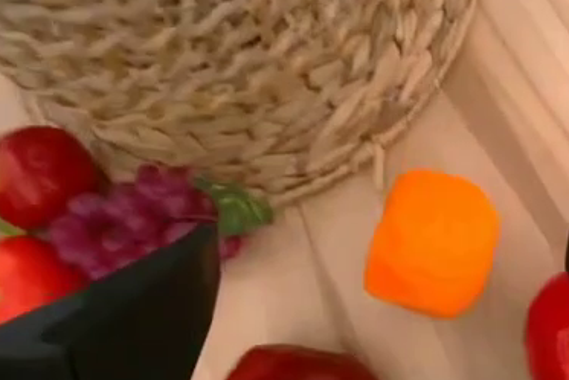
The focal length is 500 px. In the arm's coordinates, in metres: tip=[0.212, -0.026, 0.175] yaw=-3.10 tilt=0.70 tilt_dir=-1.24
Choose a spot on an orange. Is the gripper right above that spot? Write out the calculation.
Orange: at (435, 240)
Spot straight below the gripper: (441, 278)
Gap right in the picture: about -0.001 m
Gap up in the picture: about 0.017 m
Picture right, in the arm's axes = (cos(yaw), sin(yaw)) = (cos(-3.10), sin(-3.10)) = (-0.999, -0.042)
Picture up, in the arm's axes = (-sin(yaw), cos(yaw)) = (0.042, -0.999)
Move = gap right * picture right + gap up * picture up = -0.001 * (-0.999, -0.042) + 0.017 * (0.042, -0.999) = (0.002, -0.017) m
New position = tip + move = (0.212, -0.026) + (0.002, -0.017) = (0.214, -0.043) m
Length of the move = sqrt(0.002^2 + (-0.017)^2) = 0.017 m
Lined up (within 0.02 m)? 0.017 < 0.02, so yes
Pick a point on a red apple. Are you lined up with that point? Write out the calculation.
Red apple: at (38, 170)
Spot straight below the gripper: (441, 278)
Gap right in the picture: about -0.233 m
Gap up in the picture: about 0.065 m
Picture right, in the arm's axes = (cos(yaw), sin(yaw)) = (cos(-3.10), sin(-3.10)) = (-0.999, -0.042)
Picture up, in the arm's axes = (-sin(yaw), cos(yaw)) = (0.042, -0.999)
Move = gap right * picture right + gap up * picture up = -0.233 * (-0.999, -0.042) + 0.065 * (0.042, -0.999) = (0.235, -0.055) m
New position = tip + move = (0.212, -0.026) + (0.235, -0.055) = (0.447, -0.081) m
Length of the move = sqrt(0.235^2 + (-0.055)^2) = 0.241 m
Lined up (within 0.02 m)? 0.241 >= 0.02, so no
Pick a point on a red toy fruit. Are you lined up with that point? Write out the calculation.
Red toy fruit: at (14, 276)
Spot straight below the gripper: (441, 278)
Gap right in the picture: about -0.239 m
Gap up in the picture: about 0.003 m
Picture right, in the arm's axes = (cos(yaw), sin(yaw)) = (cos(-3.10), sin(-3.10)) = (-0.999, -0.042)
Picture up, in the arm's axes = (-sin(yaw), cos(yaw)) = (0.042, -0.999)
Move = gap right * picture right + gap up * picture up = -0.239 * (-0.999, -0.042) + 0.003 * (0.042, -0.999) = (0.239, 0.007) m
New position = tip + move = (0.212, -0.026) + (0.239, 0.007) = (0.451, -0.019) m
Length of the move = sqrt(0.239^2 + 0.007^2) = 0.239 m
Lined up (within 0.02 m)? 0.239 >= 0.02, so no
